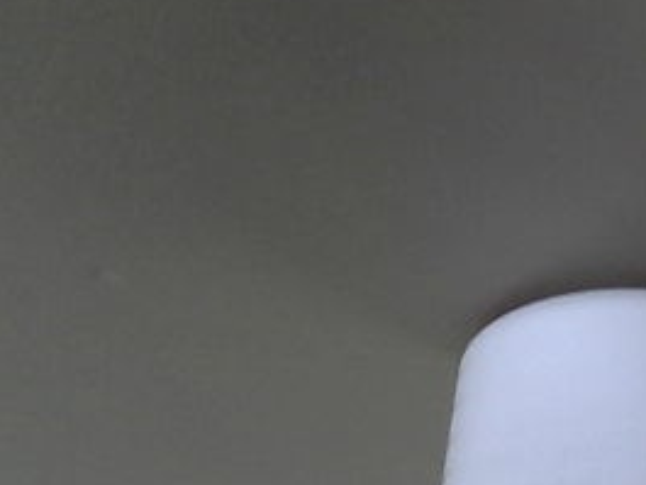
<question>Could you estimate how far point (364,378) is from the camera?
Options: 10.7 cm | 2.3 cm | 4.9 cm | 23.4 cm</question>
<answer>23.4 cm</answer>
<question>Depth of point (205,461) minus depth of point (142,125)?
Options: 3.4 cm | 12.8 cm | 5.3 cm | 8.2 cm</question>
<answer>12.8 cm</answer>
<question>If I drew a straight line from point (67,249) to point (491,130), how long would it be?
Options: 7.5 cm | 4.7 cm | 3.0 cm</question>
<answer>7.5 cm</answer>
